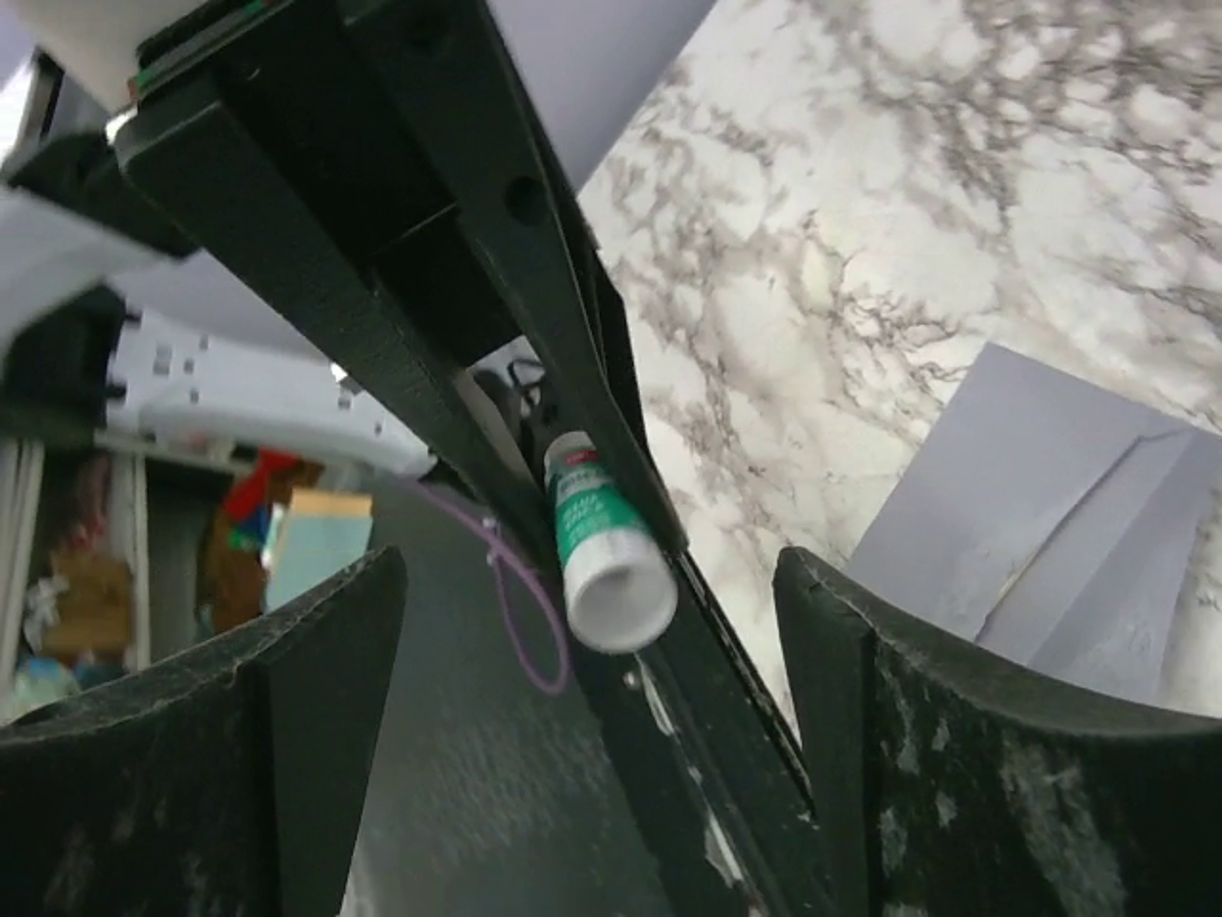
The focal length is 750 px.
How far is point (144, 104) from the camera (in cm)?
12.3
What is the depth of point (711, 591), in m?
0.517
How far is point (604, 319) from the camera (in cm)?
18.7
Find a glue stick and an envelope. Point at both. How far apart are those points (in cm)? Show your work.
Glue stick: pixel (621, 593), depth ≈ 13.6 cm
Envelope: pixel (1033, 533), depth ≈ 38.1 cm
Offset in the image plane ≈ 21.3 cm
Depth offset = 38.1 − 13.6 = 24.5 cm
Total distance = √(offset in the image plane² + depth offset²) = √(21.3² + 24.5²) = 32.5 cm
